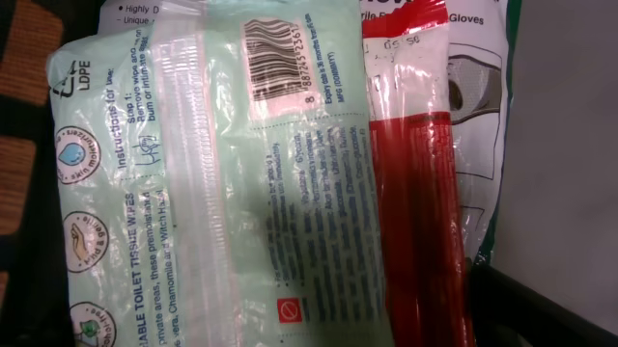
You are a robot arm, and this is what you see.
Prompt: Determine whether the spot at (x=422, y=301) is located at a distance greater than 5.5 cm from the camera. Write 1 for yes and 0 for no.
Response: 1

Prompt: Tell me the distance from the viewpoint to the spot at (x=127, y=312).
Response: roughly 7.0 cm

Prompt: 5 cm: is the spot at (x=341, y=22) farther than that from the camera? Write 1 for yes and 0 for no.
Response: 1

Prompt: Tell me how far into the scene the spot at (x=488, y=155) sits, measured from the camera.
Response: roughly 8.6 cm

